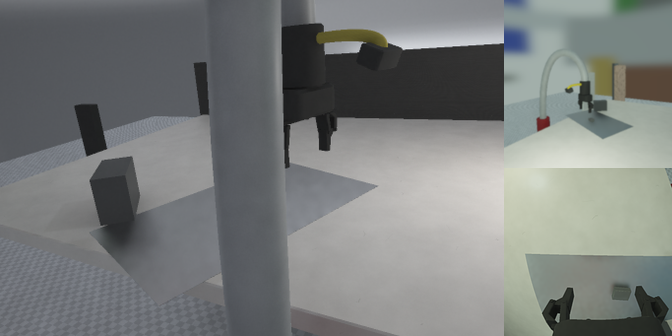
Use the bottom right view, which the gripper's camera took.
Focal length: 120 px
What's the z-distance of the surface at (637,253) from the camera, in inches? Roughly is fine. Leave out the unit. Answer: 9
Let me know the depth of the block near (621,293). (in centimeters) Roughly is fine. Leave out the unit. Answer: 25
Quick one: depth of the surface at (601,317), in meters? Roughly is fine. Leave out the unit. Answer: 0.31
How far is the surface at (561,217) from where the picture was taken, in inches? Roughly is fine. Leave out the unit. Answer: 9
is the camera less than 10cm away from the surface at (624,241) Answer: no
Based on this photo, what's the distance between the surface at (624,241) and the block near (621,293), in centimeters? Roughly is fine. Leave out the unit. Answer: 12
